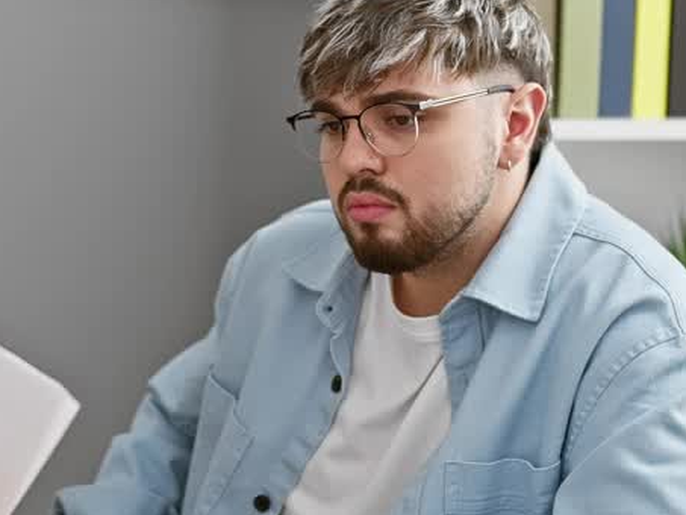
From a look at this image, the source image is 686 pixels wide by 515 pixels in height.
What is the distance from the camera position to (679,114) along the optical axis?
97.4 inches

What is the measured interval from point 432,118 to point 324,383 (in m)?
0.30

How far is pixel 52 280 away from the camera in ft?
8.50

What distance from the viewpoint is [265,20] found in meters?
2.58

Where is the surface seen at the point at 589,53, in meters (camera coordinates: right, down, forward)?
(0.36, -0.30, 2.41)

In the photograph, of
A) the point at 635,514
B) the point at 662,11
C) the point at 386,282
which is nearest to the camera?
the point at 635,514

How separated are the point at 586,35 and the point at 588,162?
0.37 metres

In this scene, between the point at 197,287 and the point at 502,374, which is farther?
the point at 197,287

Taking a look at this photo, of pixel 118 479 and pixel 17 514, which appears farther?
pixel 17 514

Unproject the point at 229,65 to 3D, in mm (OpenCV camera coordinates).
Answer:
(-181, -307, 2581)

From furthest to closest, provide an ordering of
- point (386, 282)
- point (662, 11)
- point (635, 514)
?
point (662, 11) > point (386, 282) > point (635, 514)

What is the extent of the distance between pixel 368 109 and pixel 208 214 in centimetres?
115

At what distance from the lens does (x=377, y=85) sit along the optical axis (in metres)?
1.49

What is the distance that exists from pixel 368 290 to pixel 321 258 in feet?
0.19

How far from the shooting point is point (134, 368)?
265cm

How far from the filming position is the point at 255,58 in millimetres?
2589

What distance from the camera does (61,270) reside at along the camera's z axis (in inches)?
102

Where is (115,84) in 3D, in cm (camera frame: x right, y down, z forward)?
(-36, -28, 255)

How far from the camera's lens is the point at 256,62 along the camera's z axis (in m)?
2.59

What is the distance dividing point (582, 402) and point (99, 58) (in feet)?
4.33

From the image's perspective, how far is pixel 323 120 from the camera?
1.52 meters

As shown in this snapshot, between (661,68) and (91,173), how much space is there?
887 mm
